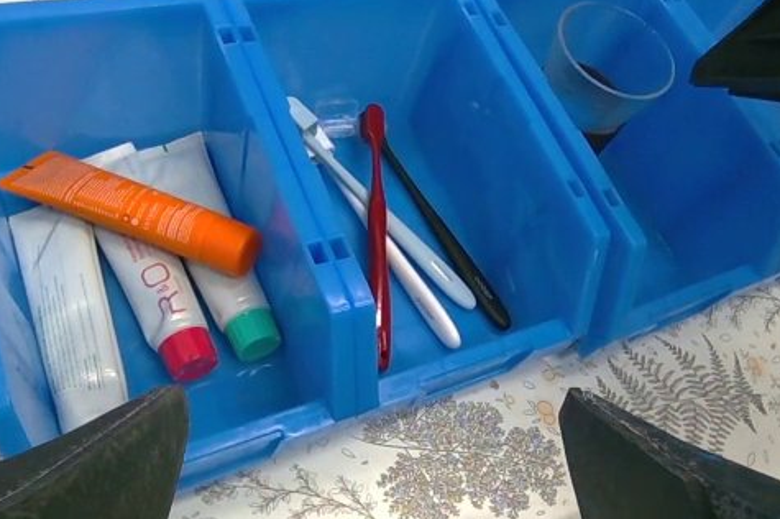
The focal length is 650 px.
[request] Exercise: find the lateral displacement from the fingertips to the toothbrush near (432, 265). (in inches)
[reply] right 1.3 in
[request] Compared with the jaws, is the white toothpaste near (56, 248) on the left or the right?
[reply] left
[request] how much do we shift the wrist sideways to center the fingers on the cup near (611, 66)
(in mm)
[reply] right 176 mm
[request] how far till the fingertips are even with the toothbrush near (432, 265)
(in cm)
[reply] 22.2 cm
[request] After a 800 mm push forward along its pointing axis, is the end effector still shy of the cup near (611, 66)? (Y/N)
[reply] N
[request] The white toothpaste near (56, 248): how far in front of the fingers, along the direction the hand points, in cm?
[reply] 18.1 cm
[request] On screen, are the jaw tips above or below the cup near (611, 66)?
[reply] below
